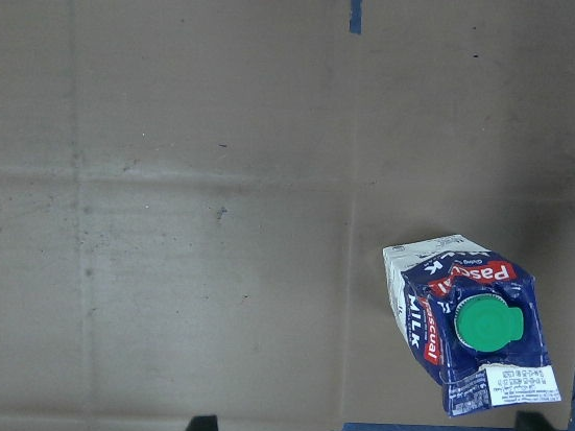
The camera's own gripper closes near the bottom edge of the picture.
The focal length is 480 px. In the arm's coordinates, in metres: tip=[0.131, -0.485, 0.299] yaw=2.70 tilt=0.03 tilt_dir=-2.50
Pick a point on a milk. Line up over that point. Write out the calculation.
Milk: at (468, 325)
Going straight down, the gripper lands at: (339, 286)
Gap right in the picture ≈ 0.067 m
Gap up in the picture ≈ 0.006 m, ignoring height (the point only appears below the landing spot because of the viewpoint)
Picture right, in the arm's axes = (cos(yaw), sin(yaw)) = (cos(2.70), sin(2.70)) = (-0.904, 0.427)
Picture up, in the arm's axes = (-sin(yaw), cos(yaw)) = (-0.427, -0.904)
Move = gap right · picture right + gap up · picture up = 0.067 · (-0.904, 0.427) + 0.006 · (-0.427, -0.904) = (-0.063, 0.023) m
New position = tip + move = (0.131, -0.485) + (-0.063, 0.023) = (0.068, -0.462) m
Distance to move = √((-0.063)² + 0.023²) = 0.067 m
Lined up before moving (within 0.02 m)? 0.067 ≥ 0.02, so no
